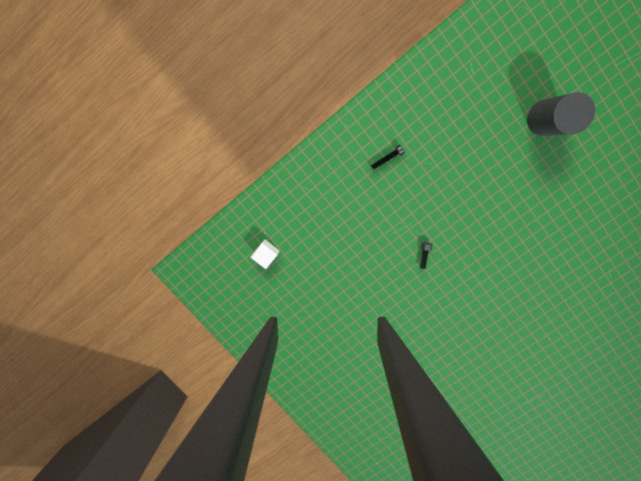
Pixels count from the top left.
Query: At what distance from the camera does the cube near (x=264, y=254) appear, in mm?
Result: 354 mm
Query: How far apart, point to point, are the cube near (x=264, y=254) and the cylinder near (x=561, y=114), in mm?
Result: 271 mm
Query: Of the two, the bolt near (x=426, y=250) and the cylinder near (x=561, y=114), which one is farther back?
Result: the bolt
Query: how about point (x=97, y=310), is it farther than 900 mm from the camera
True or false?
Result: true
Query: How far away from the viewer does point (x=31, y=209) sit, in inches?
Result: 51.7 in
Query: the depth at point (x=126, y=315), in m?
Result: 1.399 m
